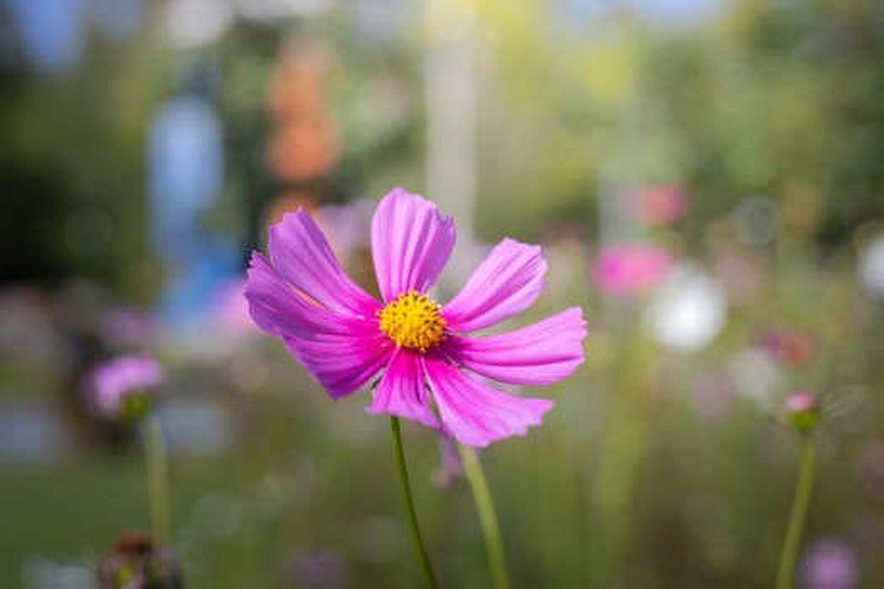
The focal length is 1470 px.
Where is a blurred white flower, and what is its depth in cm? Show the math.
Pixel: (687, 308)
Edge pixels: (674, 350), (699, 266)
Size in the image = sqrt((699 - 674)^2 + (350 - 266)^2) = 88 px
True size: about 7.2 cm
Distance from the camera = focal length * true size / size in the image = 1470 * 7.2 / 88 = 120.3 cm
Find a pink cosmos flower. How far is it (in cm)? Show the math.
Pixel: (415, 323)
Edge pixels: (253, 263), (566, 374)
Size in the image = sqrt((566 - 253)^2 + (374 - 263)^2) = 332 px
True size: about 7.0 cm
Distance from the camera = focal length * true size / size in the image = 1470 * 7.0 / 332 = 31.0 cm
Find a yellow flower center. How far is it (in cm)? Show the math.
Pixel: (413, 322)
Edge pixels: (381, 310), (443, 334)
Size in the image = sqrt((443 - 381)^2 + (334 - 310)^2) = 66 px
True size: about 1.5 cm
Distance from the camera = focal length * true size / size in the image = 1470 * 1.5 / 66 = 33.4 cm
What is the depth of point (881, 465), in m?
0.886
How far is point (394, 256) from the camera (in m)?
0.323
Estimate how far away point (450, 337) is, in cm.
33.3
